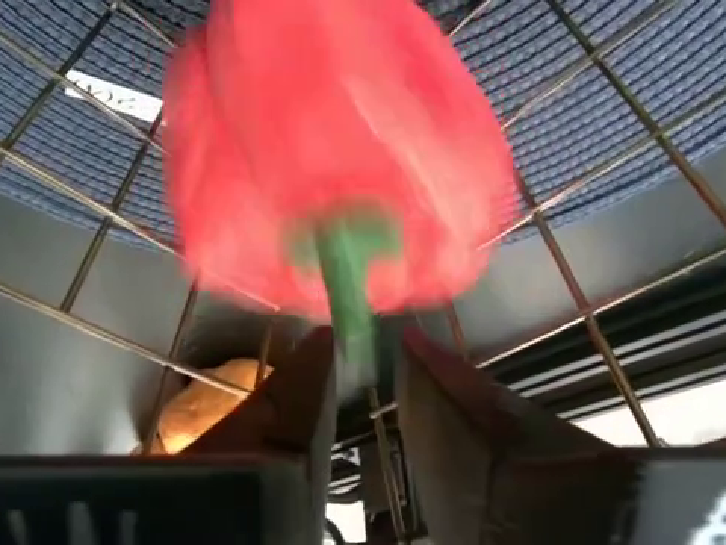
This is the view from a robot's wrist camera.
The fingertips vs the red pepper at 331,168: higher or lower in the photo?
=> lower
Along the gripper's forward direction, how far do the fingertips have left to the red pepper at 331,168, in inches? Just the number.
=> 0.3
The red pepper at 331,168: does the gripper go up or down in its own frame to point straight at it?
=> up
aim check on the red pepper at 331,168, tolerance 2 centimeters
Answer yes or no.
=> no
